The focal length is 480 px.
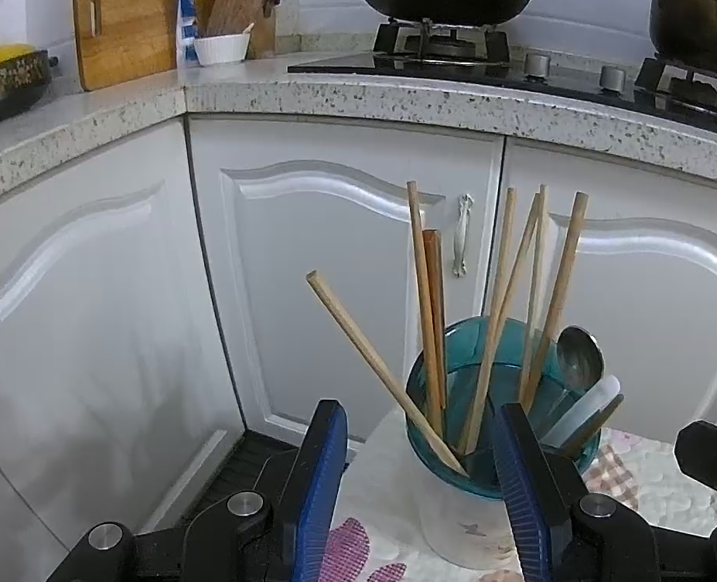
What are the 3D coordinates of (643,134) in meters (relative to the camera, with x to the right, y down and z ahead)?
(0.279, -0.160, 0.397)

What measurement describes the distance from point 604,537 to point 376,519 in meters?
0.298

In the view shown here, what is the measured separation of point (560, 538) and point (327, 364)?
71.9cm

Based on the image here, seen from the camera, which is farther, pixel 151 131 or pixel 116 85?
pixel 116 85

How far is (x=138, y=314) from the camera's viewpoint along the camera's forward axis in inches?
25.12

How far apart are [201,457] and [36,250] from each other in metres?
0.534

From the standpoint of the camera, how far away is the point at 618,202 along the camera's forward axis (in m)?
0.466

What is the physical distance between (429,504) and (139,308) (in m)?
0.527

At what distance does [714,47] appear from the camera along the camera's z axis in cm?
47.9

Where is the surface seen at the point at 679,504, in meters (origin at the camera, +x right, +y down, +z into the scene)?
(0.265, 0.181, 0.305)

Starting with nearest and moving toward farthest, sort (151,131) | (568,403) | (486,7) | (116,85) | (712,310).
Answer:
(568,403) < (712,310) < (151,131) < (486,7) < (116,85)

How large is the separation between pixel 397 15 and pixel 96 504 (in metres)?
0.883

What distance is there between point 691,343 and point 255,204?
62.7 centimetres

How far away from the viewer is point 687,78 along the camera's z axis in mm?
589

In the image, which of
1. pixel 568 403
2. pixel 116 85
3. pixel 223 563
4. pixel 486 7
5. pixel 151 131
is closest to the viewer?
pixel 223 563

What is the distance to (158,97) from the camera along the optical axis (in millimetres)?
544

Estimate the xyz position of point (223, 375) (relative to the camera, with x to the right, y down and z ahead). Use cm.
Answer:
(-26.0, 15.8, 87.6)

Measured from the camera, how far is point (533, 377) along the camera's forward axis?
296 millimetres

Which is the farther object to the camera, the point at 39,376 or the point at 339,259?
the point at 339,259

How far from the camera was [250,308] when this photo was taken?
0.782 meters

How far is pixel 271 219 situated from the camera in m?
0.669

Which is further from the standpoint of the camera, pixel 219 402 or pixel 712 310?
pixel 219 402

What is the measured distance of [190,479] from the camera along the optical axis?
0.803 meters
